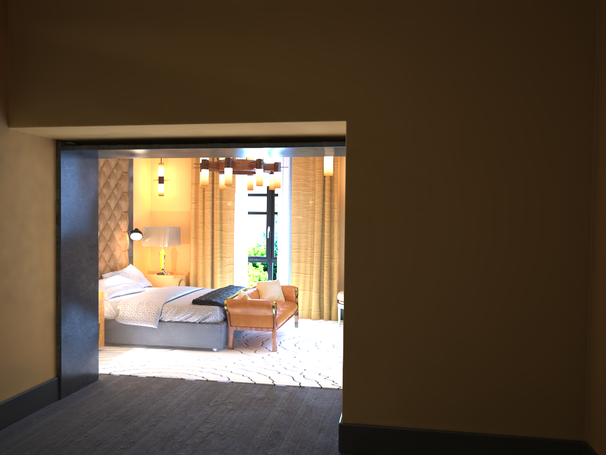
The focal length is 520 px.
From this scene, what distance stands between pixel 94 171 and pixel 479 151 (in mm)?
3455

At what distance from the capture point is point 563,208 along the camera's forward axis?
3.24 m

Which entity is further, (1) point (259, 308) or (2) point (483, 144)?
(1) point (259, 308)

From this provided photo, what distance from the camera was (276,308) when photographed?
6.17m

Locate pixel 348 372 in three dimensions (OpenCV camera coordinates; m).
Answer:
(0.31, 0.89, 3.49)

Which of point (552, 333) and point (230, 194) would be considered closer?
point (552, 333)

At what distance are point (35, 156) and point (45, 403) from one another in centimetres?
200

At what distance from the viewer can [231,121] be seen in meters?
3.58

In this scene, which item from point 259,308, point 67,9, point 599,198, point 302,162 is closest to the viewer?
point 599,198

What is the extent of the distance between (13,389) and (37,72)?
92.9 inches

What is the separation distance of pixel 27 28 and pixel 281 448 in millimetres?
3490

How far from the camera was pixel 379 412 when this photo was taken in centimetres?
347

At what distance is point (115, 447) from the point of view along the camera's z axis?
3.55 metres

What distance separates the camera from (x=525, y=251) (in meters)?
3.28

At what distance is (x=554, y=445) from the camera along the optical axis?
3.27 metres

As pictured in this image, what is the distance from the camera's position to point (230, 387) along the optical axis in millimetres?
4859

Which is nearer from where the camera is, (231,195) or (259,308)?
(259,308)

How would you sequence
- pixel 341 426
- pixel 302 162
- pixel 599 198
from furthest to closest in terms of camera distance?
pixel 302 162 > pixel 341 426 > pixel 599 198

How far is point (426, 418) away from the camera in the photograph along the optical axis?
3.42 meters

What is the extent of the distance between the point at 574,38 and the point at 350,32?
1.37m

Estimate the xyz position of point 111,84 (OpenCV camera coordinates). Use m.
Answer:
(-1.36, -1.09, 3.71)

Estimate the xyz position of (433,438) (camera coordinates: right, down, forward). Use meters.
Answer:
(0.84, 1.29, 3.39)

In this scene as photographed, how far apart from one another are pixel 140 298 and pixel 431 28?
15.4 feet
